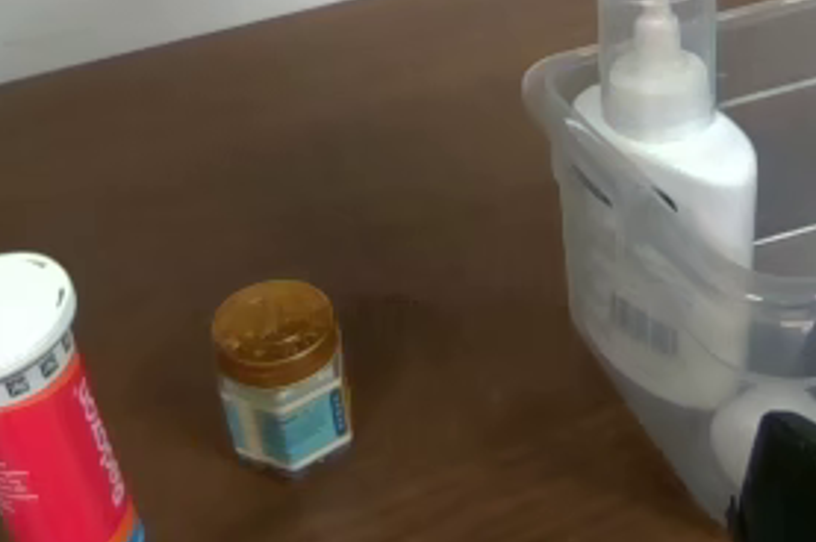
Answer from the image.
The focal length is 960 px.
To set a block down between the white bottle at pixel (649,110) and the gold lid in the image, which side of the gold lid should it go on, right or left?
Right
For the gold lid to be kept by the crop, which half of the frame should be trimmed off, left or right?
Right
